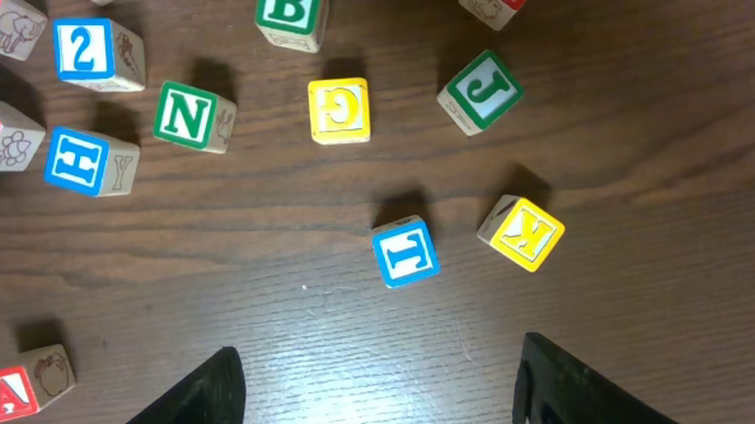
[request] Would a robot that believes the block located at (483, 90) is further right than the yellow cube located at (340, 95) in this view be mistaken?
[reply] No.
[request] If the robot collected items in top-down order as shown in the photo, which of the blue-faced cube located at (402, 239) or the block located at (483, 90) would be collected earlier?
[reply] The block.
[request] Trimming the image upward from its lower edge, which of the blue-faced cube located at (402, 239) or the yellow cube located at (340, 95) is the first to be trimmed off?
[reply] The blue-faced cube.
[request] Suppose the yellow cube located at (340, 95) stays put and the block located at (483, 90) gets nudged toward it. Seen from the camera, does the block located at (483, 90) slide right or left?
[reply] Left.
